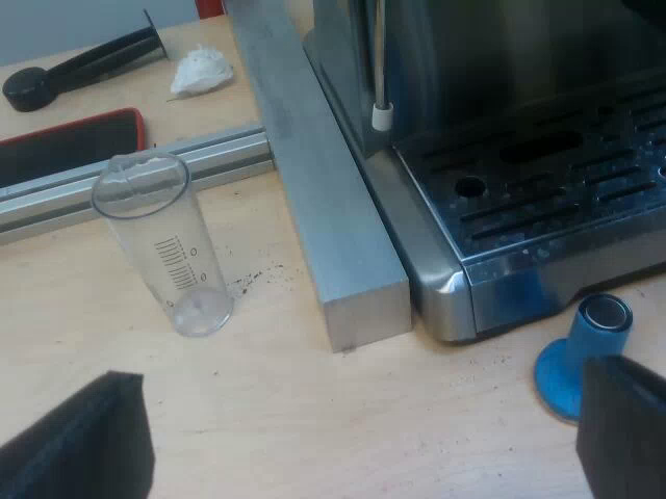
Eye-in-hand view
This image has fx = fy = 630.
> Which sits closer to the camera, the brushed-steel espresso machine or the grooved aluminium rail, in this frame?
The brushed-steel espresso machine
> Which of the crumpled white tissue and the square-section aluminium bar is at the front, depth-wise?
The square-section aluminium bar
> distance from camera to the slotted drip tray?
390 millimetres
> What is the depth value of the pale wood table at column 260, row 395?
378 millimetres
